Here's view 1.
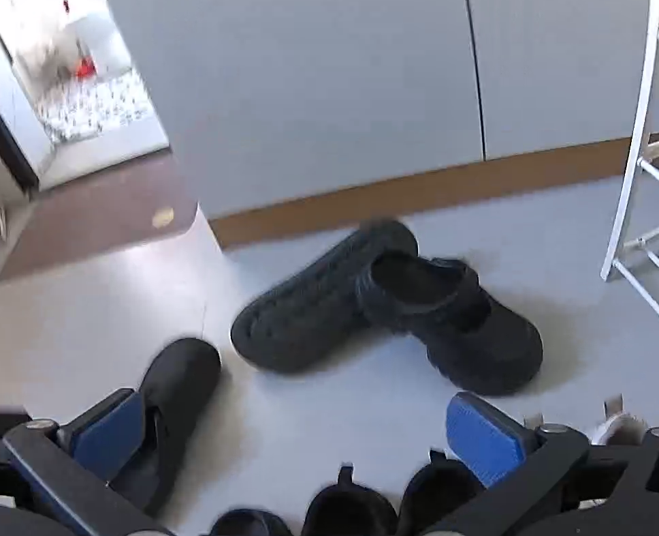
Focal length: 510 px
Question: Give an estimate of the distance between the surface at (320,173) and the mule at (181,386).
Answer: 40.0 cm.

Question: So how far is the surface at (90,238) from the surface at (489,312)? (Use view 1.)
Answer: 92.0 cm.

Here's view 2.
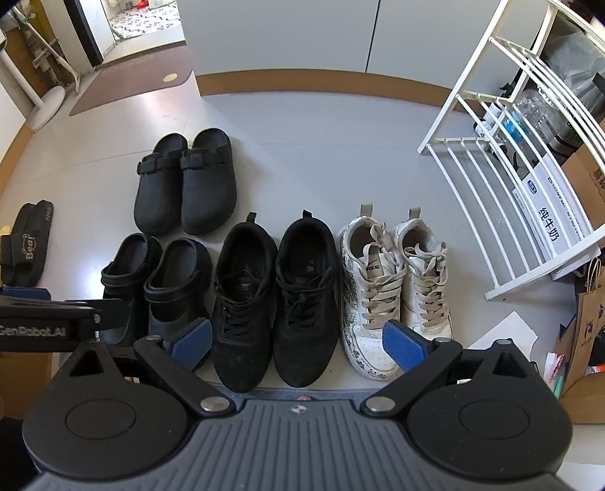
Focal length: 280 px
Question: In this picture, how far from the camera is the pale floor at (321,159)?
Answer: 63.3 cm.

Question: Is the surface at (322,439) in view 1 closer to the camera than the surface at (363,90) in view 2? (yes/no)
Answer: Yes.

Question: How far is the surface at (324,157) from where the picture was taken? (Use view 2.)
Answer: 63.4 cm.

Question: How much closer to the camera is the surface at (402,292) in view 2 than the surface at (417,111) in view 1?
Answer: 29.3 cm.

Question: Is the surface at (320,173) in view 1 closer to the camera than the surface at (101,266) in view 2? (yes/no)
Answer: No.

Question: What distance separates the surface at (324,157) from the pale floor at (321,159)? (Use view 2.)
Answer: 0.7 cm.

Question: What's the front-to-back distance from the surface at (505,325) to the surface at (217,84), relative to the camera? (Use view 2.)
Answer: 20.0 cm.

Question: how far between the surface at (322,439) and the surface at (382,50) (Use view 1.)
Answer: 53.5 cm.

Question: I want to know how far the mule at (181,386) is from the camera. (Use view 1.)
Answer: 64.3 cm.

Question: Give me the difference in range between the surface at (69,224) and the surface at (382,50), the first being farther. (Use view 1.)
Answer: 50.2 cm.

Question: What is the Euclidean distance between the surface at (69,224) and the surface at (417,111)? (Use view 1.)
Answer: 91.6 cm.

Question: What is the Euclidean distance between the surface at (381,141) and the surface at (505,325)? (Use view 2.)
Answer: 54.3 cm.

